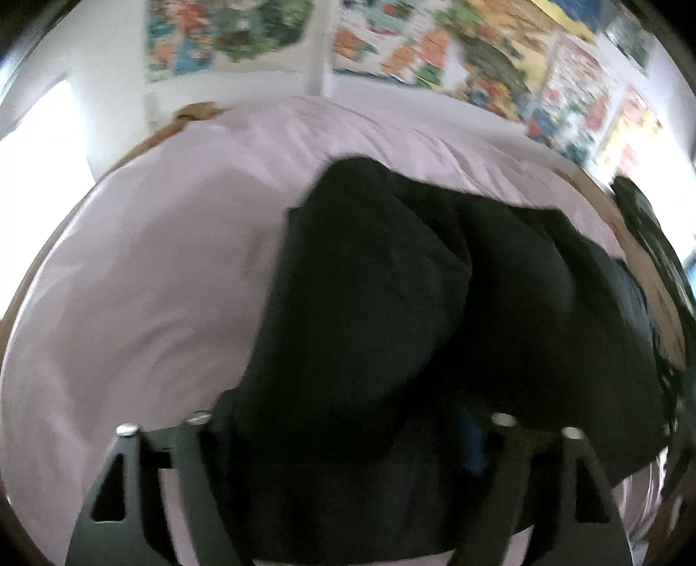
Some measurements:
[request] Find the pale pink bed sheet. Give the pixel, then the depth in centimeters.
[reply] 152,283, 18 cm
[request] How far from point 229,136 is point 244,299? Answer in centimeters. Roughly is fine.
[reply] 29
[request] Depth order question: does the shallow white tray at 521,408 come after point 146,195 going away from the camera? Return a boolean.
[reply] Not in the image.
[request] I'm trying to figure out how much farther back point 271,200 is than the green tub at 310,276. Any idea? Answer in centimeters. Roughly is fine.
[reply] Green tub not visible.
